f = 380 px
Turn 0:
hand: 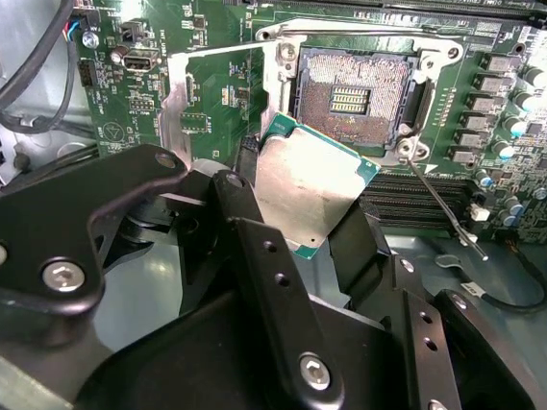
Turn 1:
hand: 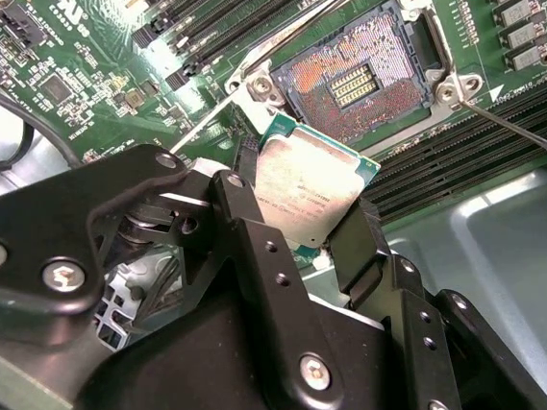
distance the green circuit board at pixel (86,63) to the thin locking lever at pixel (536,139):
0.19 m
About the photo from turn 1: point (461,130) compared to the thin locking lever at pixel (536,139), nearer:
the thin locking lever at pixel (536,139)
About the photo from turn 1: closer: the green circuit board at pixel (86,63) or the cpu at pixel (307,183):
the cpu
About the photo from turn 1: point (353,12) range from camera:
0.16 m
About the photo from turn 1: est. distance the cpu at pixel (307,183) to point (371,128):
0.06 m
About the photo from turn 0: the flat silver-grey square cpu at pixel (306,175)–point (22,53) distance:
0.18 m
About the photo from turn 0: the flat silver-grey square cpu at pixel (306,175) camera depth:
0.15 m
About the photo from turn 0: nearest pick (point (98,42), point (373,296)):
point (373,296)
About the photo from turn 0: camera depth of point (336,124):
0.21 m
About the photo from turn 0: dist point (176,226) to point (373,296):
0.06 m
